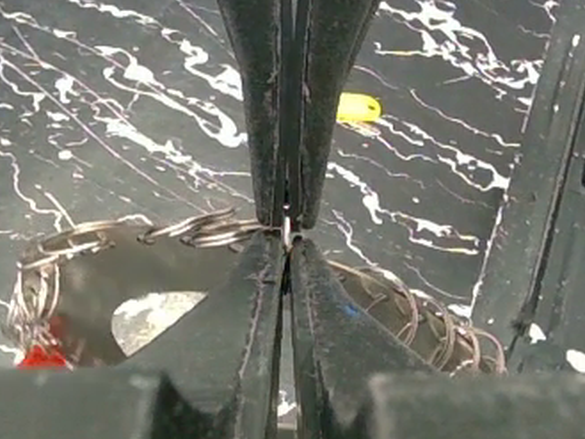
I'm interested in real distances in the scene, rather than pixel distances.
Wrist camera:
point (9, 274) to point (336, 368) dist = 33.1 centimeters.
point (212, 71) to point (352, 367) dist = 41.4 centimeters.
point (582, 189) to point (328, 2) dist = 42.3 centimeters.
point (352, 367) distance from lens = 8.0 centimeters.
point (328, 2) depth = 10.7 centimeters.
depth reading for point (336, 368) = 7.9 centimeters.
